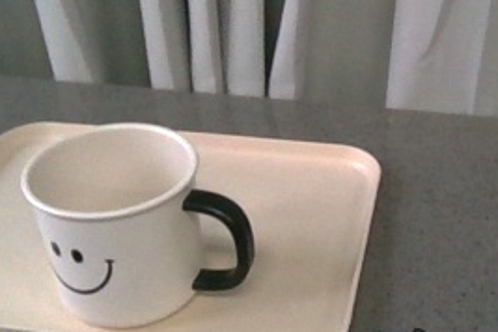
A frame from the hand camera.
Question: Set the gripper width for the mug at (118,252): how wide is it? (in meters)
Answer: About 0.10 meters

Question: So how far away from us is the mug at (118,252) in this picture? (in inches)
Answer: About 15 inches

